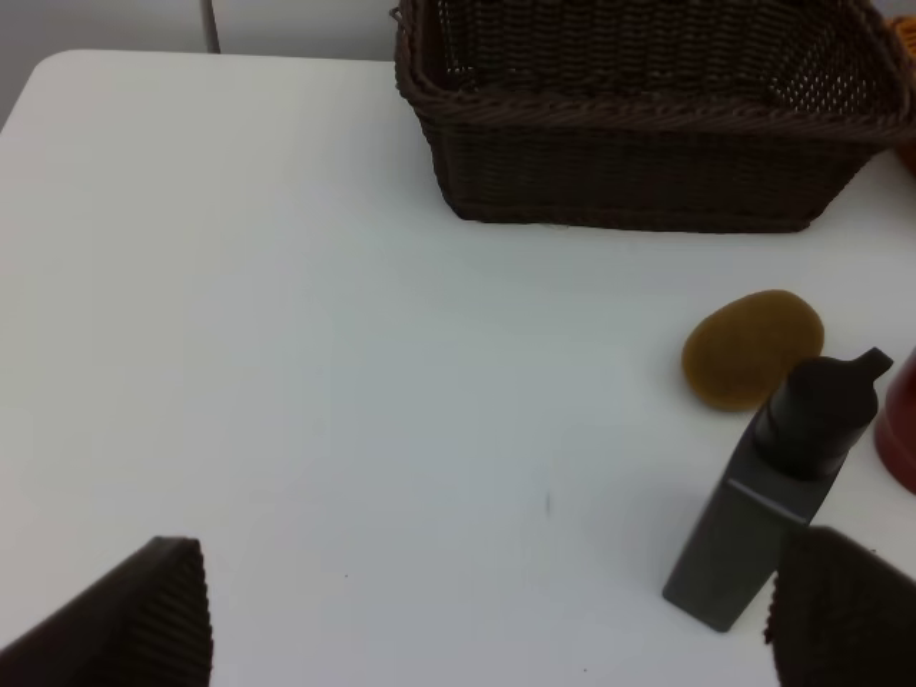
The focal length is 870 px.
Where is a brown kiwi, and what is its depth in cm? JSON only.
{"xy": [752, 351], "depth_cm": 48.2}
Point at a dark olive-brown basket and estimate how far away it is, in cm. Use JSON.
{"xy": [630, 172], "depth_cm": 56.3}
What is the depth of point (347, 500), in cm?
46.4
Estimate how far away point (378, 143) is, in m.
0.67
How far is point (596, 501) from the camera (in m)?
0.47
